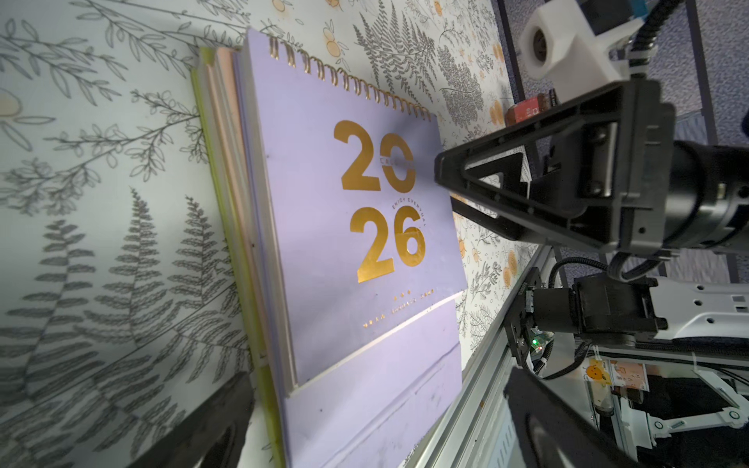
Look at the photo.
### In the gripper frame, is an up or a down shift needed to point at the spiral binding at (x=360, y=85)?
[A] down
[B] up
B

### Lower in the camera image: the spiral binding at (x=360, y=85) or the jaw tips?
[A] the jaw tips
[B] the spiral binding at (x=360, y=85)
A

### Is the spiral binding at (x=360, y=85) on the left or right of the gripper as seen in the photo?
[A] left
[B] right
A

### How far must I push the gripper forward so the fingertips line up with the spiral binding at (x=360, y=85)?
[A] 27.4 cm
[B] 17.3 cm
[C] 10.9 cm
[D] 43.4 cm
C

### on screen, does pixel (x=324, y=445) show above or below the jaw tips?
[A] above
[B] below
B

